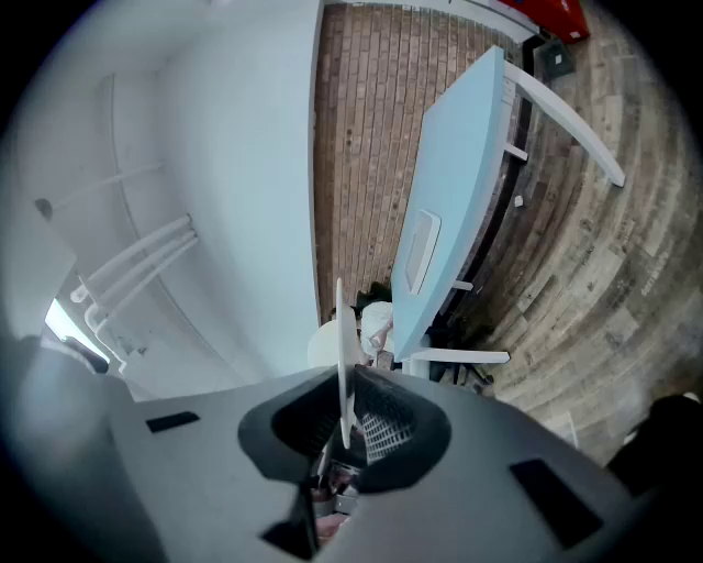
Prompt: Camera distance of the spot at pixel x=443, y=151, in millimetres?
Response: Looks like 472 mm.

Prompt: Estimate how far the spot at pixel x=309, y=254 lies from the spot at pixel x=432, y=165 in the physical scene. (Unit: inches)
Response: Roughly 41 in in a straight line.

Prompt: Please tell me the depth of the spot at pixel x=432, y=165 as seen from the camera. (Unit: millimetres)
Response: Around 594 mm.

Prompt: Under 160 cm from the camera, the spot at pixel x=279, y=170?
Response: Yes.

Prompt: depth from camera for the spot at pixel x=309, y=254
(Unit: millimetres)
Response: 1298 mm or so.

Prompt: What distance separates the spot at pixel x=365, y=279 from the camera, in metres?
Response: 1.52 m.

